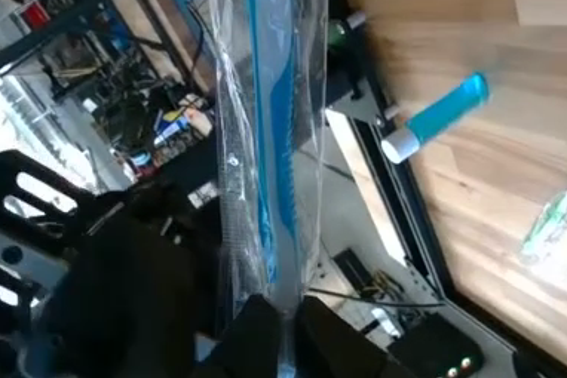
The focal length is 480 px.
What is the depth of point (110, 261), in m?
0.149
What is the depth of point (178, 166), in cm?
51.4
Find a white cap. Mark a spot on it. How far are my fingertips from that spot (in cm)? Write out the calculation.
Where the fingertips would meet: pixel (294, 318), depth ≈ 11.0 cm
White cap: pixel (402, 143), depth ≈ 37.7 cm
Ahead = object depth - fingertip depth = 37.7 - 11.0 = 26.7 cm
Right of the fingertips ≈ 11.0 cm
Down from the fingertips ≈ -9.1 cm
Straight-line distance = sqrt(ahead^2 + right^2 + down^2) = sqrt(26.7^2 + 11.0^2 + (-9.1)^2) = 30.3 cm
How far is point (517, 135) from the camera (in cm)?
37.9
